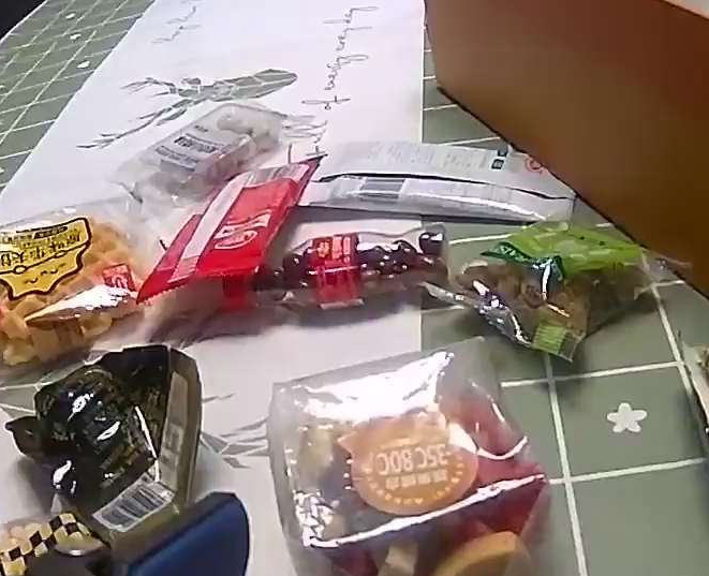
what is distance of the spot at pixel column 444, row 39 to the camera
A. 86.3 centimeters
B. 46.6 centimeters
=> B
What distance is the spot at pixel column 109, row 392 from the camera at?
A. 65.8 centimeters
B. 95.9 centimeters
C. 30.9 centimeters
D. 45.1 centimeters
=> C
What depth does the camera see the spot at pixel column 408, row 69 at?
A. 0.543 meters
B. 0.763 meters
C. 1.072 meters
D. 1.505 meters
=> A
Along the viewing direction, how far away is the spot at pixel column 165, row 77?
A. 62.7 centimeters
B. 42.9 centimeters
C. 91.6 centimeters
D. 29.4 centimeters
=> A
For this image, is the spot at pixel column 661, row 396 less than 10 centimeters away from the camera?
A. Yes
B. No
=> B
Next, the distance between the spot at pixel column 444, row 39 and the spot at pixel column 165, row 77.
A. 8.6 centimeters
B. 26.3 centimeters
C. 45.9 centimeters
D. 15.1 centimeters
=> B
